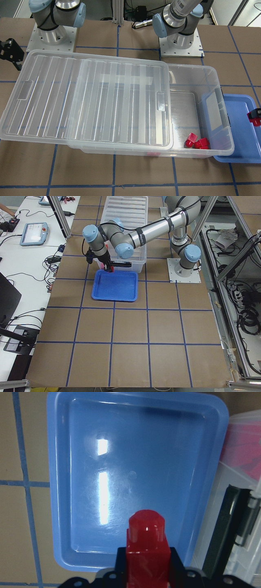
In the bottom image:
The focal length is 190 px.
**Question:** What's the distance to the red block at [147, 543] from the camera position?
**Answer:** Approx. 5.2 in

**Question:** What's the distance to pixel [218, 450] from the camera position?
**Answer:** Approx. 11.7 in

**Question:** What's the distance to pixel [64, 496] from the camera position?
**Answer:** Approx. 13.3 in

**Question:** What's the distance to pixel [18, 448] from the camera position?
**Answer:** Approx. 12.7 in

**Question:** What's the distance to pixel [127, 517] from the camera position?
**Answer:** Approx. 15.1 in

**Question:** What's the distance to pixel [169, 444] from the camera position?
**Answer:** Approx. 12.8 in

